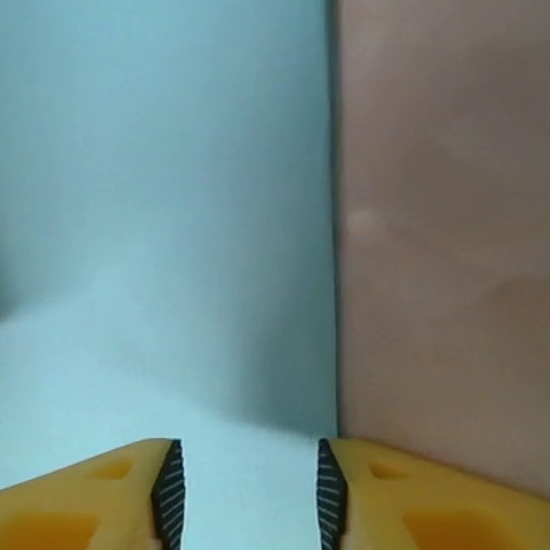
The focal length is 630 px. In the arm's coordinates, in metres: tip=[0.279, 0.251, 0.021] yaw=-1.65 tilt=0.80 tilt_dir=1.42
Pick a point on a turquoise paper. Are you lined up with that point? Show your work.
Turquoise paper: pixel (85, 19)
Spot straight below the gripper: (279, 448)
Gap right in the picture ≈ -0.034 m
Gap up in the picture ≈ 0.063 m
Picture right, in the arm's axes = (cos(yaw), sin(yaw)) = (cos(-1.65), sin(-1.65)) = (-0.079, -0.997)
Picture up, in the arm's axes = (-sin(yaw), cos(yaw)) = (0.997, -0.079)
Move = gap right × picture right + gap up × picture up = -0.034 × (-0.079, -0.997) + 0.063 × (0.997, -0.079) = (0.065, 0.029) m
Target = tip + move = (0.279, 0.251) + (0.065, 0.029) = (0.344, 0.280) m
Distance to move = √(0.065² + 0.029²) = 0.071 m
Lined up (within 0.02 m)? 0.071 ≥ 0.02, so no
